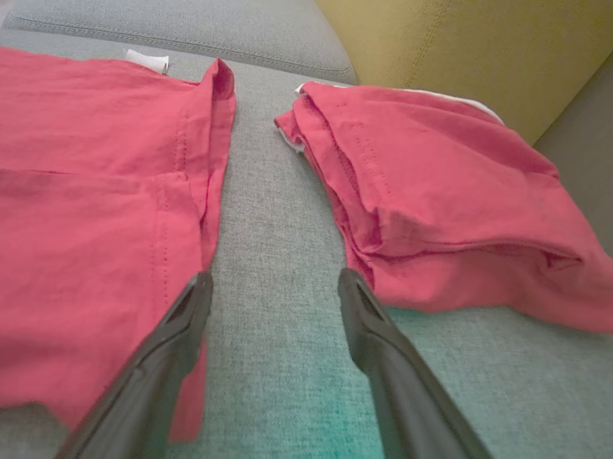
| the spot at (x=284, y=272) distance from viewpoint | 13.5cm |
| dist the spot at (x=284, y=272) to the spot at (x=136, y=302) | 6.0cm |
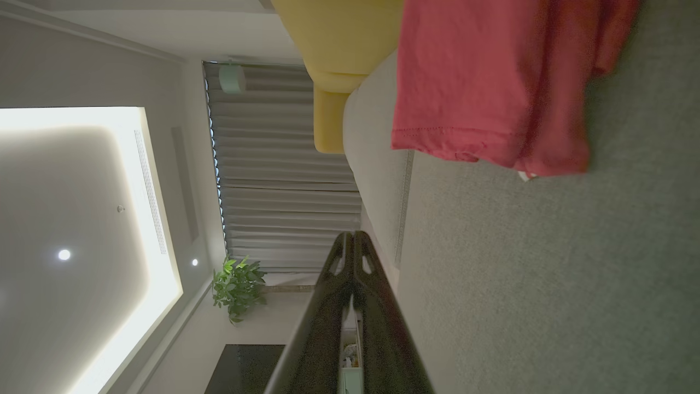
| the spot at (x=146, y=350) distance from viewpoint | 259.3cm |
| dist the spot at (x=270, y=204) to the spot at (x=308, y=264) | 108.7cm |
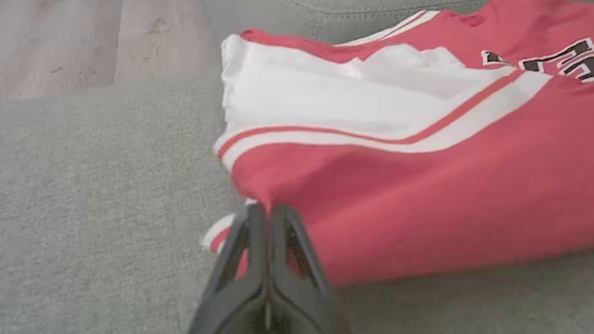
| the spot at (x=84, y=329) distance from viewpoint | 13.3cm |
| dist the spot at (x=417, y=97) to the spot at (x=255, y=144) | 7.1cm |
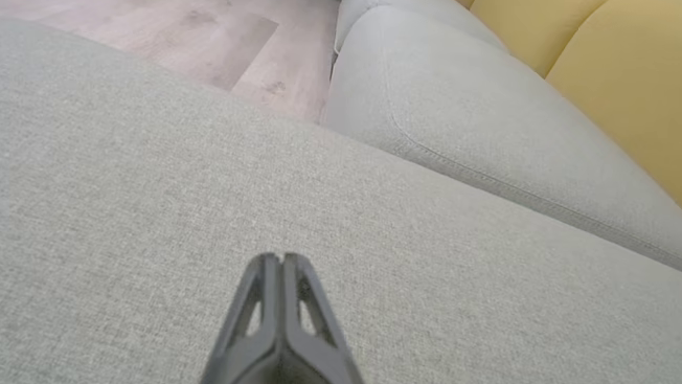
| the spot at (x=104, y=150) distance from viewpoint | 26.8cm |
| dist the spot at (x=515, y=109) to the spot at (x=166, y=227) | 73.6cm |
